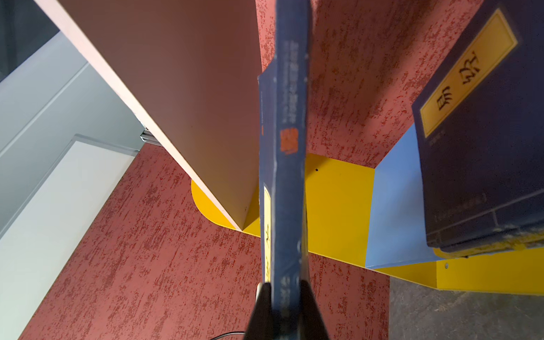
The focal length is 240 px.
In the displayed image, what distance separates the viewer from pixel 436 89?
19.3 centimetres

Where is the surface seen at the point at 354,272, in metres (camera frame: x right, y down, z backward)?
(0.253, 0.292, -0.725)

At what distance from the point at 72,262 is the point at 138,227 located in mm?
194

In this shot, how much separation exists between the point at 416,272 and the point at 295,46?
0.52 metres

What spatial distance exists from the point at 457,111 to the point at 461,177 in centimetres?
4.7

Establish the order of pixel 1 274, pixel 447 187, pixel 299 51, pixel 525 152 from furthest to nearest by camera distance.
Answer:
pixel 1 274 → pixel 447 187 → pixel 525 152 → pixel 299 51

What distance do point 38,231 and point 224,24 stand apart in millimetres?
971

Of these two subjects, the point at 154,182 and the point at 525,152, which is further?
the point at 154,182

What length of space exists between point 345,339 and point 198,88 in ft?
2.35

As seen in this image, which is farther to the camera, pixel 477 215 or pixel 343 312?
pixel 343 312

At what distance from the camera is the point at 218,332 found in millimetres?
659

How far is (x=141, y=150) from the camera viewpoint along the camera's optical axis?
0.92 m

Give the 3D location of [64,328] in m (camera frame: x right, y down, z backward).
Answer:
(-0.551, 0.394, -0.669)

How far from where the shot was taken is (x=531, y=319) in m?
0.27

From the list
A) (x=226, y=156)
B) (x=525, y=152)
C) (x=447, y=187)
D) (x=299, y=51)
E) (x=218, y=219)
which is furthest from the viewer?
(x=218, y=219)

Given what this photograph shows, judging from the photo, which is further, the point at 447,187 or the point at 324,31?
the point at 324,31

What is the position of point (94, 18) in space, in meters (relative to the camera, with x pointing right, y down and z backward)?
(-0.077, -0.062, -0.103)

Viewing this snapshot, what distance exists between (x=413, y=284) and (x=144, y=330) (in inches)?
27.31

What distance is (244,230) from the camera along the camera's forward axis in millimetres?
489

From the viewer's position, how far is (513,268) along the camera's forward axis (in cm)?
29.4

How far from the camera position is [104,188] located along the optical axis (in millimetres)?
871

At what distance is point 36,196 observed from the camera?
86.0cm

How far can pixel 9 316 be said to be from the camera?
69.5 centimetres
